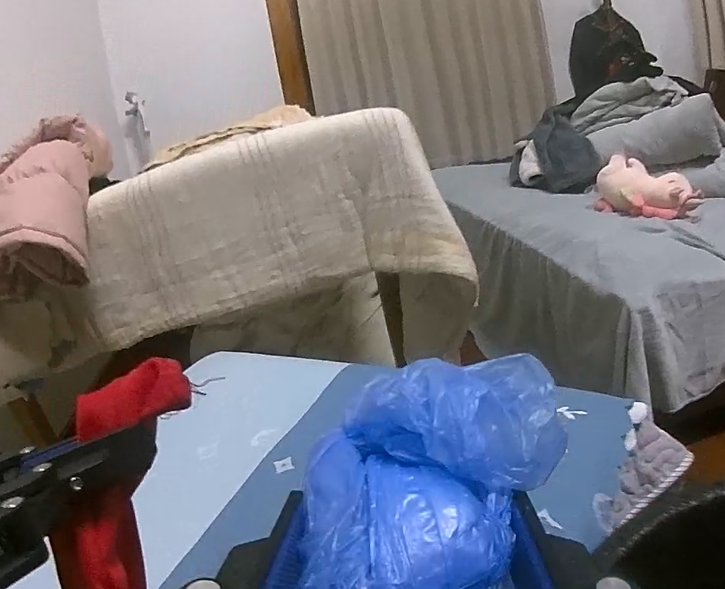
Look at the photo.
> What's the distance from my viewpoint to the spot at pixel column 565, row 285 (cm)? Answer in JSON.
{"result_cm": 94.4}
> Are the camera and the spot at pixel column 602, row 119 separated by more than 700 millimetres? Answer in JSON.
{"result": true}
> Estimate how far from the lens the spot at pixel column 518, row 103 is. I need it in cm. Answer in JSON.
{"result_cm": 265.1}
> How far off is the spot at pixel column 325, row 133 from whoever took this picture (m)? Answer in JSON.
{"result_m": 0.724}
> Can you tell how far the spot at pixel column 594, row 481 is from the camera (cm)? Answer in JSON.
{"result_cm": 31.8}
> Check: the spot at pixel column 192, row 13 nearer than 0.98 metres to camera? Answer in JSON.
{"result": false}
